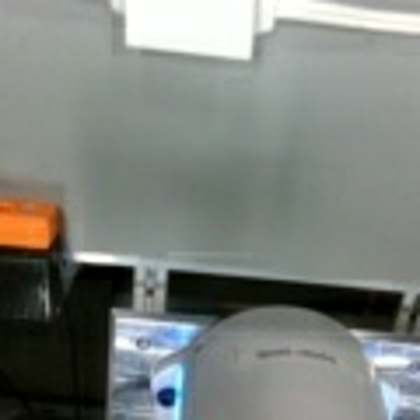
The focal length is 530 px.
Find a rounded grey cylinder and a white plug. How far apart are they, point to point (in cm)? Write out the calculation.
Rounded grey cylinder: pixel (281, 362), depth: about 34.0 cm
White plug: pixel (190, 26), depth: about 17.8 cm
Offset across the image: about 16.1 cm
Depth offset = 34.0 - 17.8 = 16.2 cm
Straight-line distance = sqrt(offset across the image^2 + depth offset^2) = sqrt(16.1^2 + 16.2^2) = 22.8 cm
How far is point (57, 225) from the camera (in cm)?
23.7
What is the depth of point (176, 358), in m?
0.399
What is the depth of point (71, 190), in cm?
23.2
